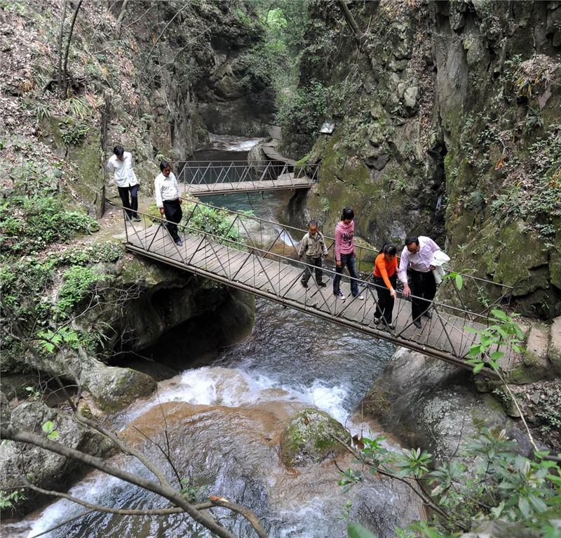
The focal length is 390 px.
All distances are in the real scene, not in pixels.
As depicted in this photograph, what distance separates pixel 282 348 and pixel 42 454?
5.73 m

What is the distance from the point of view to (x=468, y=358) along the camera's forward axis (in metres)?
6.04

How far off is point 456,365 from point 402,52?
11751mm

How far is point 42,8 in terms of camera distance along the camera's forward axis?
1168 cm

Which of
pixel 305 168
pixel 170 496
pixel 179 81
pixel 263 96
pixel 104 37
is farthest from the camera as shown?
pixel 263 96

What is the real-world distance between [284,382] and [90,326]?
14.0 feet

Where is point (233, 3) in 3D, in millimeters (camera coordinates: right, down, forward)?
(-3204, -18238, 26719)

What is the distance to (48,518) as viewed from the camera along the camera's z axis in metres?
5.47

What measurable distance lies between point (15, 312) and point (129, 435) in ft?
9.40

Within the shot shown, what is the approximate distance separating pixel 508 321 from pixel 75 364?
6.83m

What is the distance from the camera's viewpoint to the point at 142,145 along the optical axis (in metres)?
12.8

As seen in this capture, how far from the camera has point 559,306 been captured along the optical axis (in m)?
6.53

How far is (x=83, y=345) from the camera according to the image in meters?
7.13

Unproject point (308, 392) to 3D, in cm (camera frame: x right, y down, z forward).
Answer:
(63, 272, 861)

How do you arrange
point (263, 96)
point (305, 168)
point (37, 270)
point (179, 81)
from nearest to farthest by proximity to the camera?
point (37, 270), point (305, 168), point (179, 81), point (263, 96)

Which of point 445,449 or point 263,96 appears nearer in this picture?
point 445,449

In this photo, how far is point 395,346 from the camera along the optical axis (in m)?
9.88

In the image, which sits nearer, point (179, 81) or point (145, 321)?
point (145, 321)

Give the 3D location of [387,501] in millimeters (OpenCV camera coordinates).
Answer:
(1567, 3407, 5699)

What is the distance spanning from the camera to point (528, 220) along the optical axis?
24.0ft

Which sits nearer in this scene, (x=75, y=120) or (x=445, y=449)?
(x=445, y=449)

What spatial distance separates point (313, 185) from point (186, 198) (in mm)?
7675

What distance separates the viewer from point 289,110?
781 inches
